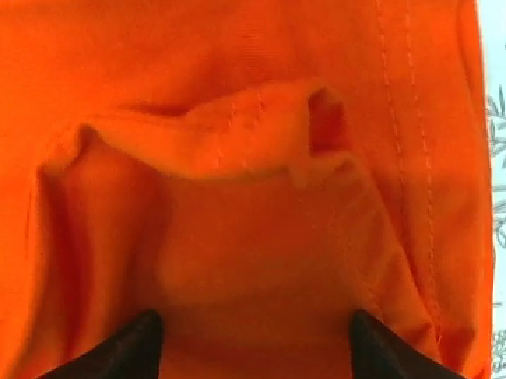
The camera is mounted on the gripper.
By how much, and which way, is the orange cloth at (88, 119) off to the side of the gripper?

left by 3.9 cm

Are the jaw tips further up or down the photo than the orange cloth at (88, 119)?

down

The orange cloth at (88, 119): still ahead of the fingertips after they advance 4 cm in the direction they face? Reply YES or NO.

NO

